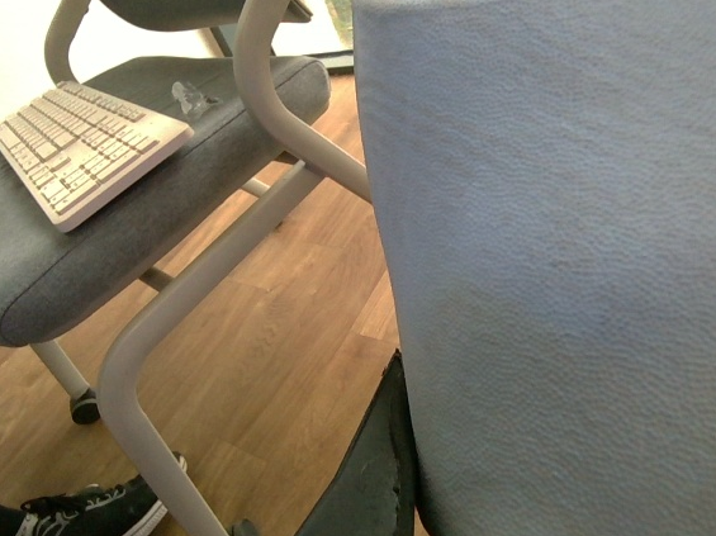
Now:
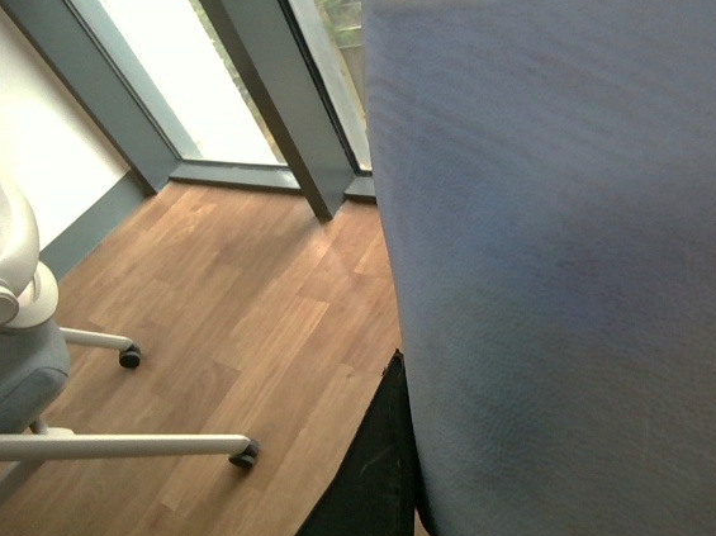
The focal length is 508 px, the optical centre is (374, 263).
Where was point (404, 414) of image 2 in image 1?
on the gripper
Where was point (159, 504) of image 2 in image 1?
hidden
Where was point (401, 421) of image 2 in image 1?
on the gripper
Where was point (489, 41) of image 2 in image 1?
moved
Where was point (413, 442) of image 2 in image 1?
on the gripper
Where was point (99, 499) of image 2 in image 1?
hidden
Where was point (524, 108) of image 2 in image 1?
moved
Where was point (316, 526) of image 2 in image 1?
on the gripper
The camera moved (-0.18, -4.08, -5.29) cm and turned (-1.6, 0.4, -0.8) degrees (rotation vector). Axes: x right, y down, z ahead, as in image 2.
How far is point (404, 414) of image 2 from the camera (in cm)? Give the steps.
In image 1: it moves with the camera, so can't triangulate
Estimated depth ≈ 6.5 cm
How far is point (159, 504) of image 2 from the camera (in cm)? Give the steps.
In image 1: hidden, so can't triangulate
Estimated depth ≈ 87.6 cm
